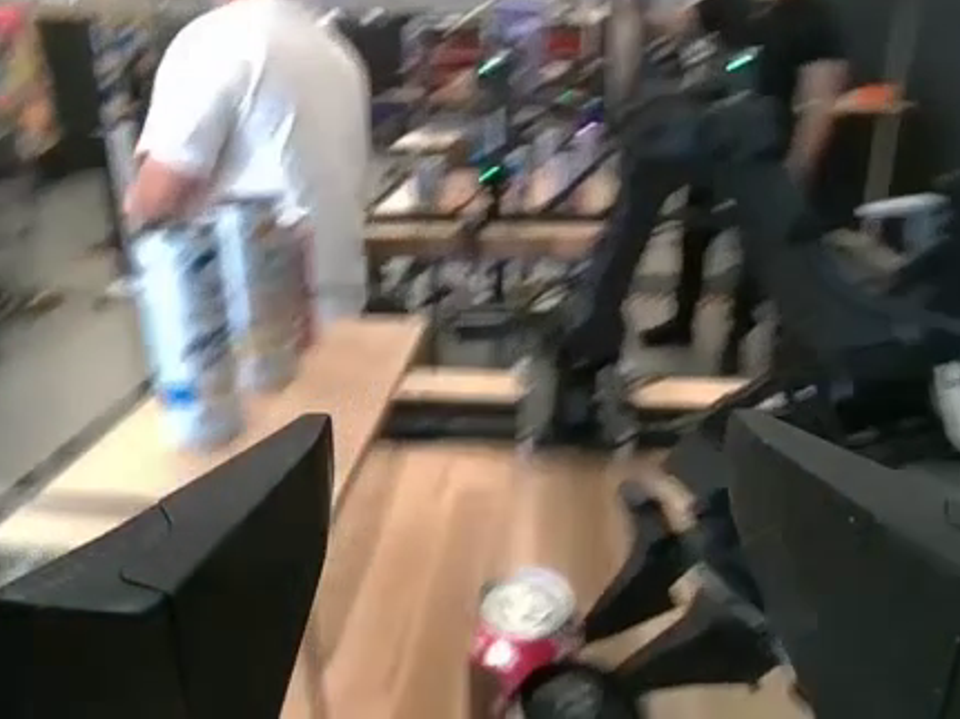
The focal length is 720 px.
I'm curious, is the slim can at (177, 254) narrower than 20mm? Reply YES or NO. NO.
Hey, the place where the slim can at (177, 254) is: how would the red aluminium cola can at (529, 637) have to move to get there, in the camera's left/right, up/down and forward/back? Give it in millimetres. 222 to the left, 212 up, 86 forward
